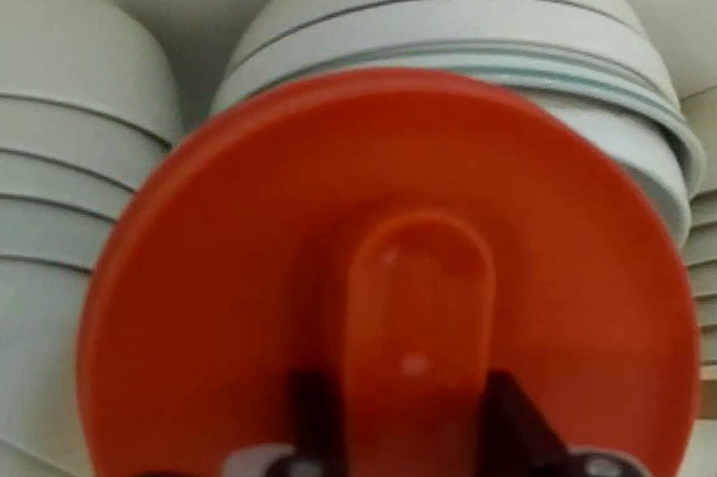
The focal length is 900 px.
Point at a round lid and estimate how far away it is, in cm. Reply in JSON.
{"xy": [384, 236], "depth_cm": 15.2}
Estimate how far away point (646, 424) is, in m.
0.180
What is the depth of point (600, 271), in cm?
16.8
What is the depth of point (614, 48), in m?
0.279
